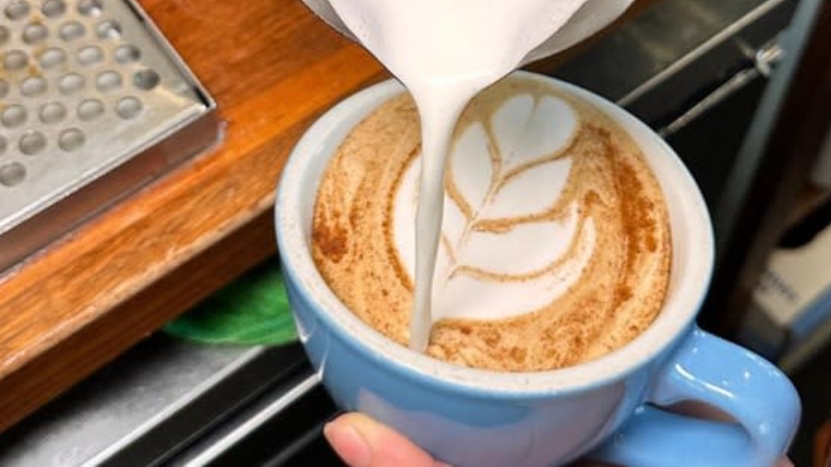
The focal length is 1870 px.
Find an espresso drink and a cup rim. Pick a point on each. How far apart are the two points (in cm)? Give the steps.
Espresso drink: pixel (501, 230), depth ≈ 44.7 cm
Cup rim: pixel (501, 380), depth ≈ 39.4 cm
Difference across the image ≈ 2.9 cm
Depth difference = 44.7 - 39.4 = 5.3 cm
Distance = √(difference across the image² + depth difference²) = √(2.9² + 5.3²) = 6.0 cm
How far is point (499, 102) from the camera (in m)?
0.46
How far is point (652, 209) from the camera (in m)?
0.44
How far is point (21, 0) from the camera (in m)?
0.46
